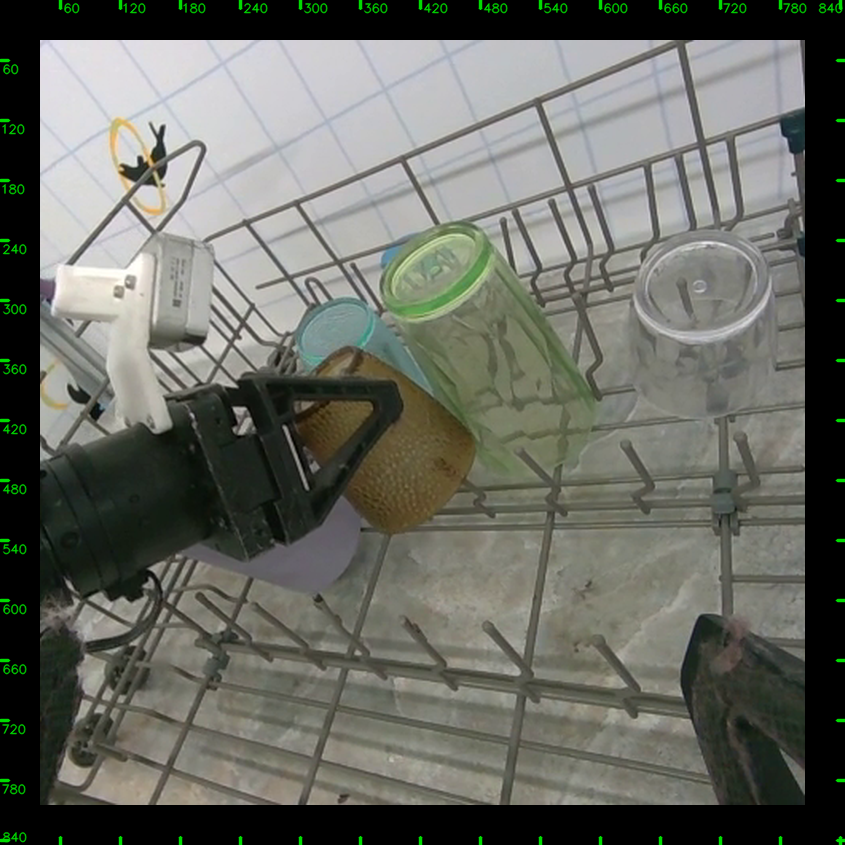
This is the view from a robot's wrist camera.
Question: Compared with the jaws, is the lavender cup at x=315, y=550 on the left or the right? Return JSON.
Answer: {"answer": "left"}

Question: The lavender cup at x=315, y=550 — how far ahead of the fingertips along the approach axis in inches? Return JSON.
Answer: {"answer_in": 9.8}

